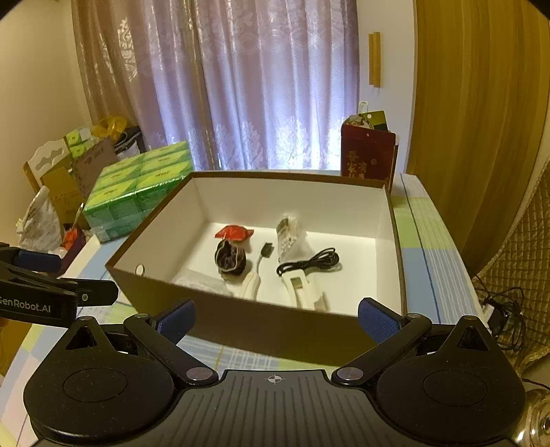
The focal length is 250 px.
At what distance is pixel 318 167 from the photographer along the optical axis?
1461mm

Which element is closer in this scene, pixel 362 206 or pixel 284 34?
pixel 362 206

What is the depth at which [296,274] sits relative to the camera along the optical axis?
0.35 metres

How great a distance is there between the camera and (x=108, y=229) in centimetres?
46.5

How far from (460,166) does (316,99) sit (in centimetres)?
90.4

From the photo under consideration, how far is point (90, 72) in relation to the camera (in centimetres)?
114.7

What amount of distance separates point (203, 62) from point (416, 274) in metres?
1.39

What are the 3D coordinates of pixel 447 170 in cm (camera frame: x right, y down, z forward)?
(47.3, -18.4, 57.0)

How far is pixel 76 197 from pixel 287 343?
3.854ft

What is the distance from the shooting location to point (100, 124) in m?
1.26

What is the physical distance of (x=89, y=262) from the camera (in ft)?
1.45

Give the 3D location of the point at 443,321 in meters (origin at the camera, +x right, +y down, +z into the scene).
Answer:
(0.234, 0.117, 0.288)

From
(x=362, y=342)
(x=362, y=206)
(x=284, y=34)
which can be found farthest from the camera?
(x=284, y=34)

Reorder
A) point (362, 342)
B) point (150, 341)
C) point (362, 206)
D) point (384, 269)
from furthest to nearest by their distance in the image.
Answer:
1. point (362, 206)
2. point (384, 269)
3. point (362, 342)
4. point (150, 341)

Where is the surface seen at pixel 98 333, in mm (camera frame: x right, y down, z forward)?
(-58, 32, 66)

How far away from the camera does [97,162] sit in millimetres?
1007

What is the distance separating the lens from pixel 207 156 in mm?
1474

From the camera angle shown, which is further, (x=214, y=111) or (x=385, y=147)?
(x=214, y=111)

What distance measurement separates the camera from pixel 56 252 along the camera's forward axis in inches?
31.53

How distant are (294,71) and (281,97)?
6.57 inches

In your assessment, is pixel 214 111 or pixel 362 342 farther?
pixel 214 111

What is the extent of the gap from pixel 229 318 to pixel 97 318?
270mm

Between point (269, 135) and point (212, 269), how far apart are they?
1165 mm
